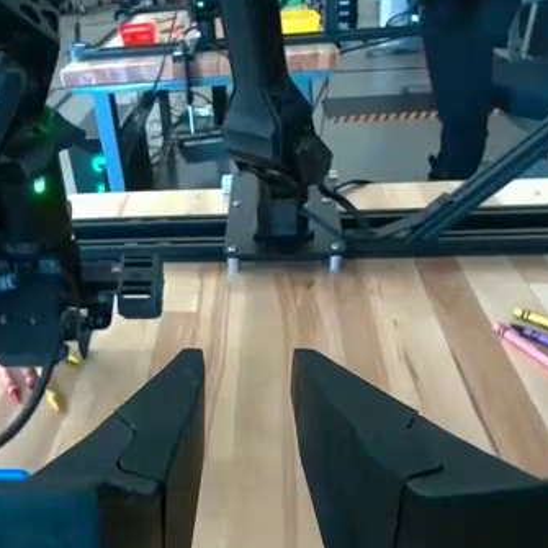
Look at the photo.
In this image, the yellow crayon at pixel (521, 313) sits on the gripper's right.
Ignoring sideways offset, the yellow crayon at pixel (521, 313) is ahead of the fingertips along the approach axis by 331 millimeters.
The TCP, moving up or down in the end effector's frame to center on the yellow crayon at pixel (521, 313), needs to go 126 millimeters down.
